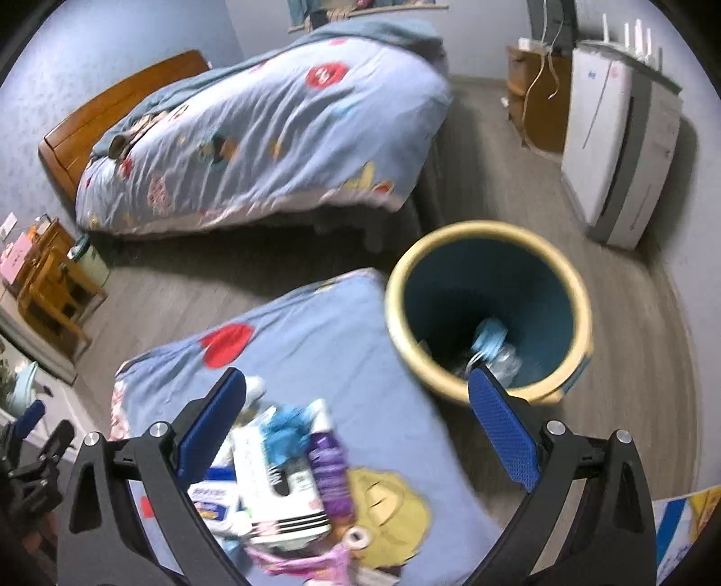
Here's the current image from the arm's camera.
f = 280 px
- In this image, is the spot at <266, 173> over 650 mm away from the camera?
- No.
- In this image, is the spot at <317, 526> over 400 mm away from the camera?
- No.
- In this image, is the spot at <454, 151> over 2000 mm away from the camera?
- No.
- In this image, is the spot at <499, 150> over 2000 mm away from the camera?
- No.
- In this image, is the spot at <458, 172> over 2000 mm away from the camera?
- No.
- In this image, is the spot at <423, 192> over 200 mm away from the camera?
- Yes.
